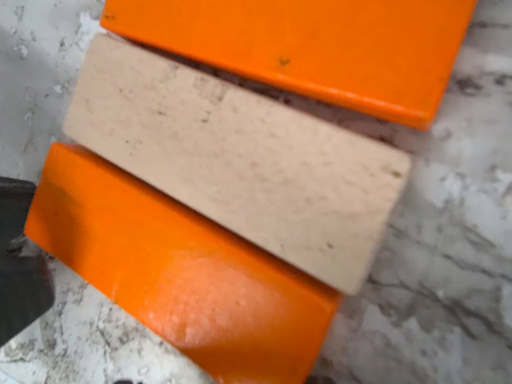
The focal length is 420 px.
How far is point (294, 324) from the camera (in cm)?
8.3
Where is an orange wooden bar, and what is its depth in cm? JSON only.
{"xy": [226, 301], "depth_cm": 9.0}
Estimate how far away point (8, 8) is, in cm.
14.8
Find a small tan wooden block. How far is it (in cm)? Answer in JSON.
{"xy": [291, 180], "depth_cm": 8.6}
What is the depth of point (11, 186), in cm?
11.3
